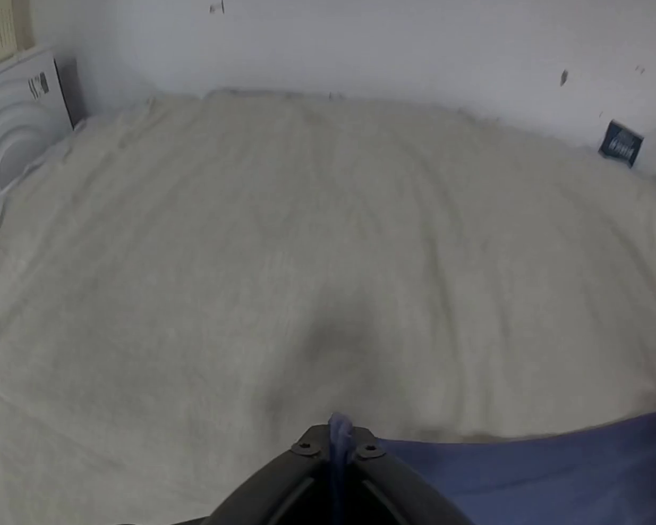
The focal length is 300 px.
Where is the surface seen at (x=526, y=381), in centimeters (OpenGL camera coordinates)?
(13.7, -7.9, -16.7)

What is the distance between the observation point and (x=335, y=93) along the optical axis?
0.775 meters

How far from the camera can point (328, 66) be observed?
72.5 centimetres

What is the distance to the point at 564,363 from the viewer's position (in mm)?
175

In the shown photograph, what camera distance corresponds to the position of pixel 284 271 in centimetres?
23.5

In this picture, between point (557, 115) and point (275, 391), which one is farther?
point (557, 115)

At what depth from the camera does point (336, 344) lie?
7.46 inches

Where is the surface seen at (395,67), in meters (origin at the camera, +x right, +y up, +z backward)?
(0.171, 0.530, -0.698)

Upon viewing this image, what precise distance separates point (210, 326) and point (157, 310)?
5.0 centimetres

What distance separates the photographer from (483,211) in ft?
0.999

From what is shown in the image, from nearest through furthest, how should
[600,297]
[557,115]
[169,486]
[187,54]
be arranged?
[169,486], [600,297], [557,115], [187,54]

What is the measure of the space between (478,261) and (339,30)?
0.743 metres

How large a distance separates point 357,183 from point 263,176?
0.109m

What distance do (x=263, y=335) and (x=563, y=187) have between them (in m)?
0.497

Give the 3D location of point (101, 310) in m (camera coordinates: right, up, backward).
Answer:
(-0.191, -0.034, -0.207)

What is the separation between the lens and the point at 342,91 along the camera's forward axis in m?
0.766

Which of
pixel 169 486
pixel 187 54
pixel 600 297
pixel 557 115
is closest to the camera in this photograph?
pixel 169 486

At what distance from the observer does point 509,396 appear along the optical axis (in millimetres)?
160

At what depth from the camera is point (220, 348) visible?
0.188 metres

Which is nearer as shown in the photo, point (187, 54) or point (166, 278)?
point (166, 278)

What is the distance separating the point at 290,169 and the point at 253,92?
489 mm

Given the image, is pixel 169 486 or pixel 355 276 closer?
pixel 169 486

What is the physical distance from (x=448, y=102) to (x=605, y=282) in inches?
26.85
